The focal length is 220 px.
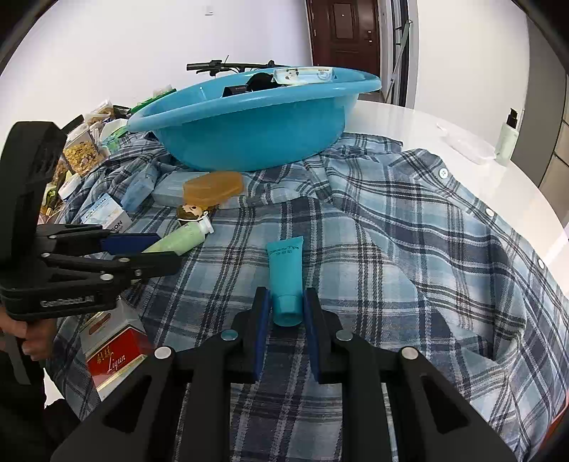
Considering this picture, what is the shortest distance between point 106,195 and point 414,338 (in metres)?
0.350

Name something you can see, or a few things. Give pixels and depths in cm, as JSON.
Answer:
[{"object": "plaid shirt", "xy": [409, 249], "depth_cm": 14.6}, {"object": "teal tube", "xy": [286, 281], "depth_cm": 12.5}, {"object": "white table", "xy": [442, 145], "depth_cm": 25.6}, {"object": "red-and-white Liqun carton", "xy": [114, 359], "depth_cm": 8.7}]

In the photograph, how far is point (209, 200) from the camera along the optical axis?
0.178 meters

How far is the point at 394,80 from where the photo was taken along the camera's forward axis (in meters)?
1.109

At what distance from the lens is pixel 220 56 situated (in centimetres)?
97.9

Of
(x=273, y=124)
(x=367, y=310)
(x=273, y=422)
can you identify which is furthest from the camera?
(x=273, y=124)

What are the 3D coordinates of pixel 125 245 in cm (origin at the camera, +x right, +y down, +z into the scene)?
(-13.0, 0.6, 14.5)

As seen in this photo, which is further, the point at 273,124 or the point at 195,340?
the point at 273,124

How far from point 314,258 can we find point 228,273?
0.061m

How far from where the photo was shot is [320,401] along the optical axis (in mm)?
87

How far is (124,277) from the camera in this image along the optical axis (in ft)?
0.359

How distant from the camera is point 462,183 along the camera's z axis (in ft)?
0.635

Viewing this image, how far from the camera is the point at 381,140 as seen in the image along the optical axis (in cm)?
25.4

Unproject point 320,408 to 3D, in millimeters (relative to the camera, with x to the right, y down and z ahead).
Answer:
(18, 86, 84)

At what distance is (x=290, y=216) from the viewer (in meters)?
0.172

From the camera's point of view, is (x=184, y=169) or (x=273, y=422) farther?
(x=184, y=169)

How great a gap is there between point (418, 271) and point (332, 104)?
16.1 cm

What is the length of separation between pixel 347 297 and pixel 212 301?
8.6cm
